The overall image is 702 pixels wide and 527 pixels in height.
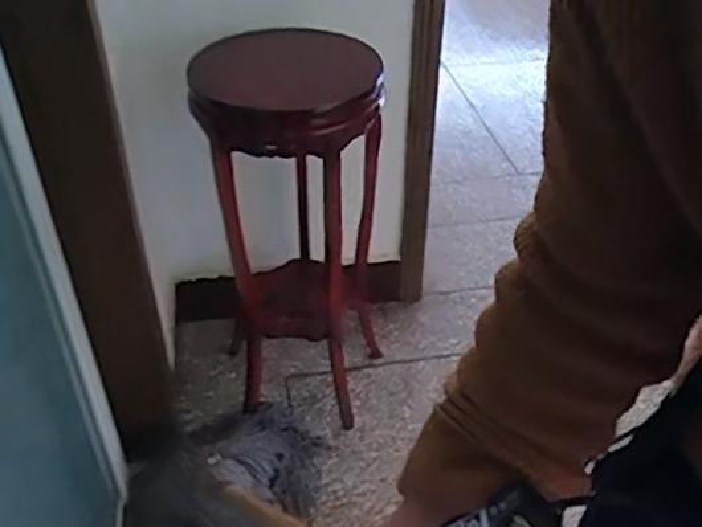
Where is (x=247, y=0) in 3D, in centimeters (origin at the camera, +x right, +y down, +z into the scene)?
(-22.3, -56.4, 158.8)

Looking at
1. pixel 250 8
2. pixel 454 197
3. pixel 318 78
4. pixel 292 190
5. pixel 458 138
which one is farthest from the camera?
pixel 458 138

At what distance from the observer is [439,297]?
1772 mm

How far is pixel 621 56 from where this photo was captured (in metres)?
0.256

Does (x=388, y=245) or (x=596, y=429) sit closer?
(x=596, y=429)

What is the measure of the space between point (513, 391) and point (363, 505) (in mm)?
998

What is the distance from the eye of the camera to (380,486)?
136.1 centimetres

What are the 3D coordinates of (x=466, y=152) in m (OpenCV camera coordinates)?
(0.400, -0.382, 2.556)

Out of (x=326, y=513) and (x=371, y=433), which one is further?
(x=371, y=433)

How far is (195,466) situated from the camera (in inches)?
46.45

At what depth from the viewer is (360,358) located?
1.607m

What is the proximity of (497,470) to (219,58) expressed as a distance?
0.896 metres

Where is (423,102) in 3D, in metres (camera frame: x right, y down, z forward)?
(0.144, -0.322, 1.479)

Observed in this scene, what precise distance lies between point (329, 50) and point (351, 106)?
0.836 ft

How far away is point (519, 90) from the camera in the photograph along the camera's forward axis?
2756 millimetres

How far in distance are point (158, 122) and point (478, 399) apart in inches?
49.12

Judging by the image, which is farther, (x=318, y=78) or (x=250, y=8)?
(x=250, y=8)

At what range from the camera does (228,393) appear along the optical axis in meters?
1.568

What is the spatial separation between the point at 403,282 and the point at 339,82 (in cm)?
56.6

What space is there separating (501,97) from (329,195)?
1736mm

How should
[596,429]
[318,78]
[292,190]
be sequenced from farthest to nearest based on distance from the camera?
1. [292,190]
2. [318,78]
3. [596,429]

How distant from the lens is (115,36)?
3.979ft

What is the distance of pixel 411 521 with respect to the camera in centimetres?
46.3
